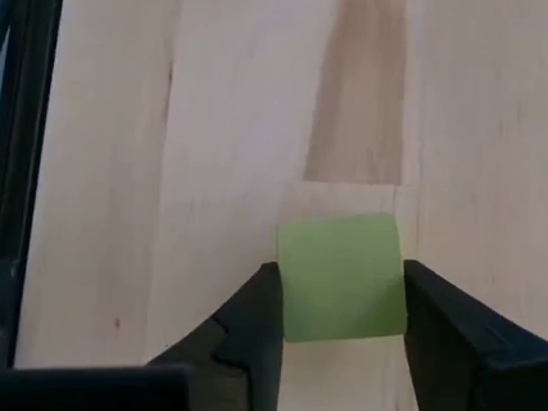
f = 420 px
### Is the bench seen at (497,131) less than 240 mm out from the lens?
yes

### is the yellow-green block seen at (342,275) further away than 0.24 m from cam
no

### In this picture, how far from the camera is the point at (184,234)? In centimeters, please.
13.8 cm, roughly.

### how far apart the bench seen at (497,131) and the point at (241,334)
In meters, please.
Roughly 0.098 m in a straight line.

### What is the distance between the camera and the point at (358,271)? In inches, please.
That's 3.8 in.

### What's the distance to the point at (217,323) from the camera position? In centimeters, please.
It's about 7.4 cm away.

